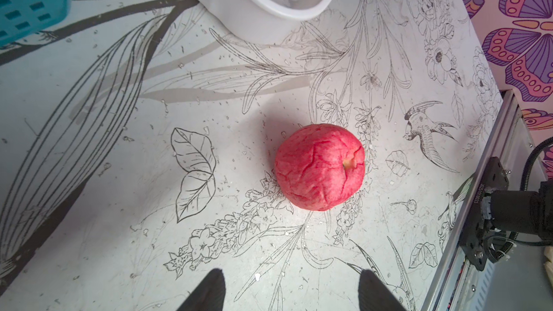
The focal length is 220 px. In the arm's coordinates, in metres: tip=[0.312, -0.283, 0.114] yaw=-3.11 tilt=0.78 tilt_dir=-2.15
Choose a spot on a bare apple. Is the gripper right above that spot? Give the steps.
Bare apple: pixel (319, 167)
Where the gripper would land: (232, 239)
Offset right in the picture ≈ 0.044 m
Offset up in the picture ≈ 0.053 m
Picture right, in the arm's axes = (cos(yaw), sin(yaw)) = (cos(-3.11), sin(-3.11)) = (-1.000, -0.032)
Picture up, in the arm's axes = (-sin(yaw), cos(yaw)) = (0.032, -1.000)
Move = offset right × picture right + offset up × picture up = 0.044 × (-1.000, -0.032) + 0.053 × (0.032, -1.000) = (-0.042, -0.054) m
Goal = tip + move = (0.312, -0.283) + (-0.042, -0.054) = (0.270, -0.337) m
Length of the move = √((-0.042)² + (-0.054)²) = 0.068 m
Lined up (within 0.02 m)? 0.068 ≥ 0.02, so no
